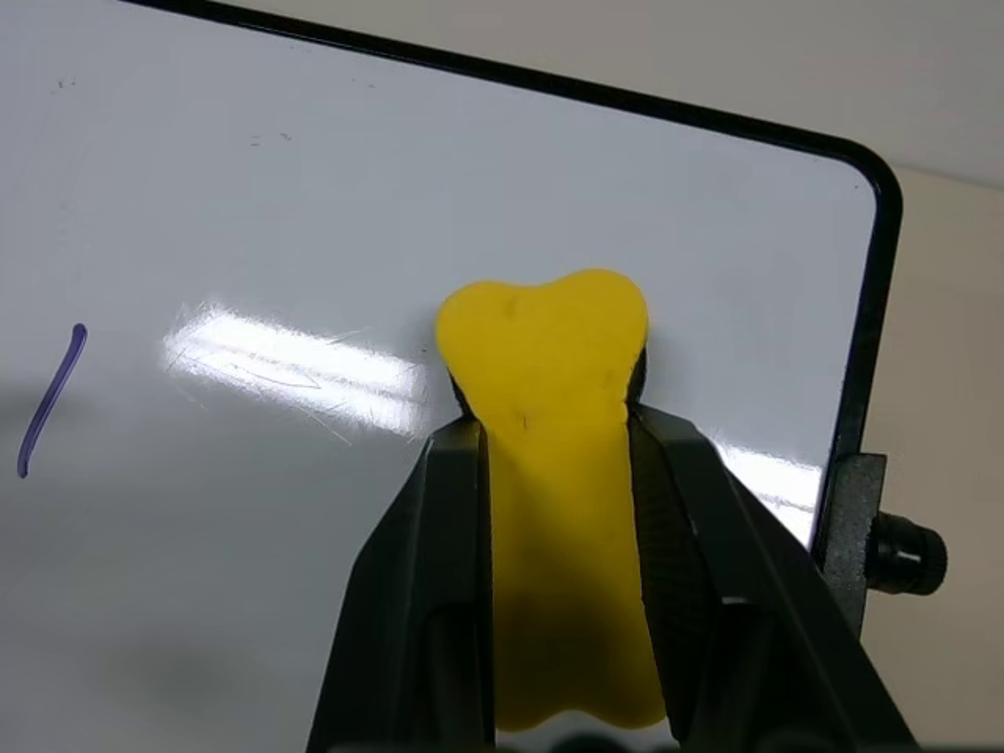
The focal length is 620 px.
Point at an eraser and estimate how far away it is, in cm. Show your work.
Pixel: (549, 408)
Edge pixels: (537, 286), (583, 711)
Apparent size = √((583 − 537)² + (711 − 286)²) = 427 px
True size ≈ 6.8 cm
Distance = focal length × true size ÷ apparent size = 620 × 6.8 ÷ 427 = 9.9 cm
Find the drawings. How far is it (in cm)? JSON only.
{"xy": [47, 399], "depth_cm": 12.1}
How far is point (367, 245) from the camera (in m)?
0.126
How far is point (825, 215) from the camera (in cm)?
12.2
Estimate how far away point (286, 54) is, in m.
0.136
